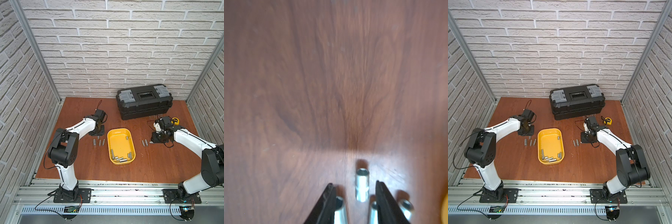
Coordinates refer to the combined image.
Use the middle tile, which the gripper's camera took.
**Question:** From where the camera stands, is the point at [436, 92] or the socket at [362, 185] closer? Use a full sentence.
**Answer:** Comparing how far the point at [436, 92] and the socket at [362, 185] are from the camera, the nearer is the point at [436, 92].

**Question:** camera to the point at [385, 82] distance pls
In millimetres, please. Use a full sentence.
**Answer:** The point at [385, 82] has a depth from the camera of 111 mm.

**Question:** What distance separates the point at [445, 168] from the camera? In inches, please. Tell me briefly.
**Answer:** The point at [445, 168] sits 4.2 in from the camera.

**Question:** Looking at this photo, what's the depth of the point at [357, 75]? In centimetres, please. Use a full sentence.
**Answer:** Seen from the camera, the point at [357, 75] lies at a depth of 11.6 cm.

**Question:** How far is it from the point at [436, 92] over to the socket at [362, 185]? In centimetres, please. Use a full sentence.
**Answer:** From the point at [436, 92] to the socket at [362, 185] it is 11.1 cm.

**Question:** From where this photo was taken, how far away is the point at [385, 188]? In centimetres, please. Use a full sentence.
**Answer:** The camera sees the point at [385, 188] at a depth of 7.8 cm.

